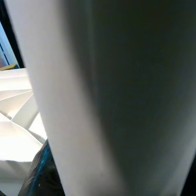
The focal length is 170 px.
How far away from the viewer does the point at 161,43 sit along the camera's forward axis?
0.045m

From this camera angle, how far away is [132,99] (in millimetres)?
49

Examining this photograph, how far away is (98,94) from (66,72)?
0.012 meters

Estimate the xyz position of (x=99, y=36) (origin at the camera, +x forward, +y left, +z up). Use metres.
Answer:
(0.044, 0.000, 0.016)

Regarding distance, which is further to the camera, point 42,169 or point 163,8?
point 42,169

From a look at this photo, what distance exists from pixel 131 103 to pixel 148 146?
0.018 metres

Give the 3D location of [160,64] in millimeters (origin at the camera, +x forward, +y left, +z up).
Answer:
(46, -17, 9)

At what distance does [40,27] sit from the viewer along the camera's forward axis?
0.161 feet

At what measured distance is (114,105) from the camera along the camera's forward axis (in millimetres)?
50

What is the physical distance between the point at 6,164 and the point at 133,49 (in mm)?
247

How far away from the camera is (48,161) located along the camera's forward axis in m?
0.065

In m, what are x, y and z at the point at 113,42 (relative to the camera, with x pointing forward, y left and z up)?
(0.044, -0.004, 0.015)

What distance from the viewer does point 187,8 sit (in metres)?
0.043

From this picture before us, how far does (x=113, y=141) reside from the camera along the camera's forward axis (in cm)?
5.5

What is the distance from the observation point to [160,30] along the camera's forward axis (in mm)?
43

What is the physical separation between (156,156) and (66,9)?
55mm

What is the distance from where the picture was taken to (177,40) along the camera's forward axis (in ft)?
0.149
